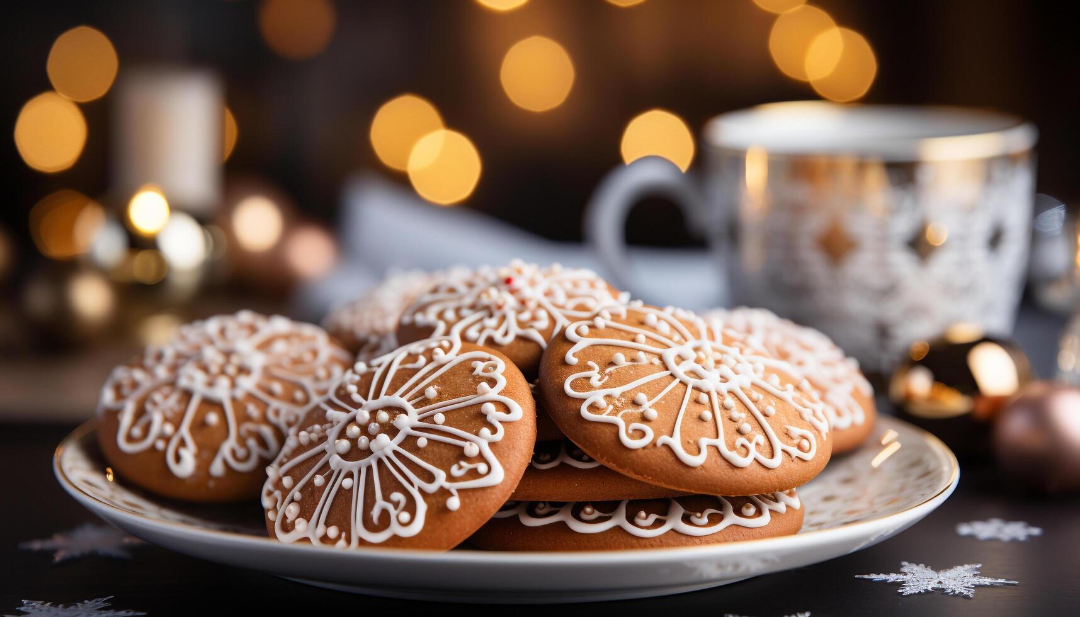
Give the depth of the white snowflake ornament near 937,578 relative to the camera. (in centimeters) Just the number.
37.0

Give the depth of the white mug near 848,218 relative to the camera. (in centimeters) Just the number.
52.3

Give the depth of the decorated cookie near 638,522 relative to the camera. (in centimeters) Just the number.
35.2

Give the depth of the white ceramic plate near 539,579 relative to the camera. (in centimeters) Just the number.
32.1

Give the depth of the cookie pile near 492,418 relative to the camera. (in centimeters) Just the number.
34.5

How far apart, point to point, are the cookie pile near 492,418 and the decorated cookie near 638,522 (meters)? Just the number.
0.040

